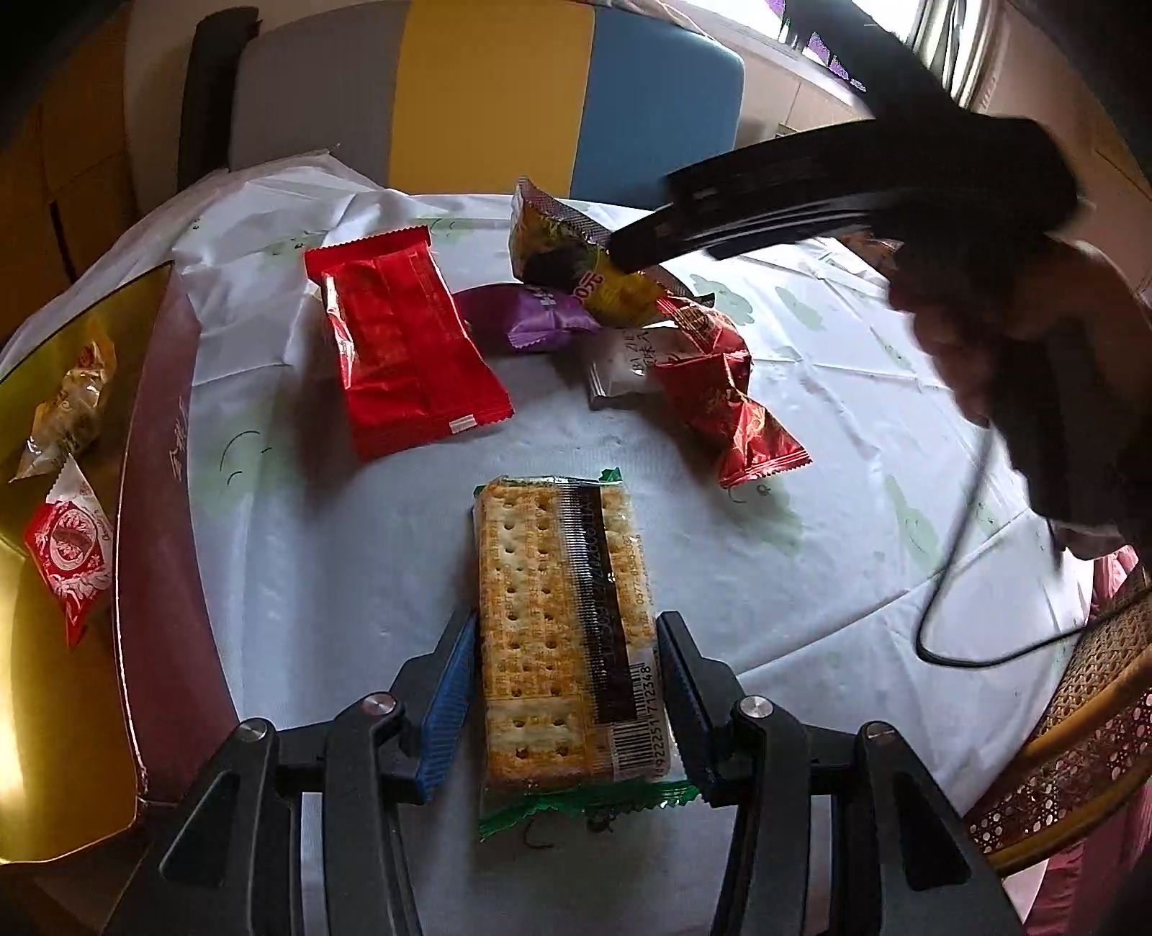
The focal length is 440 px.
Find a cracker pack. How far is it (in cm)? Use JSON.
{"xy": [569, 648], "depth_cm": 10.6}
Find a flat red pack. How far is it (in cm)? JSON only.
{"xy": [402, 345], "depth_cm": 15.5}
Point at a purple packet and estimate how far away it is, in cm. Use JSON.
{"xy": [533, 317], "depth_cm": 17.2}
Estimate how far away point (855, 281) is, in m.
0.45
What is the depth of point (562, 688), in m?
0.10
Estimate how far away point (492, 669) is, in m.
0.10
